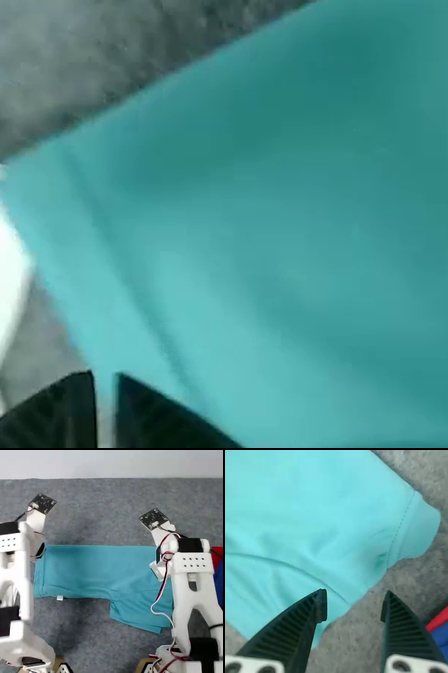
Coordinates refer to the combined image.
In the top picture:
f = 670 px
camera range to the teal shirt at (332,247) - 7.2in.
point (263,224) camera depth - 7.2in.
distance from point (314,255) to point (416,335) - 1.4in.
est. distance the teal shirt at (332,247) to point (181,105) - 2.2in.
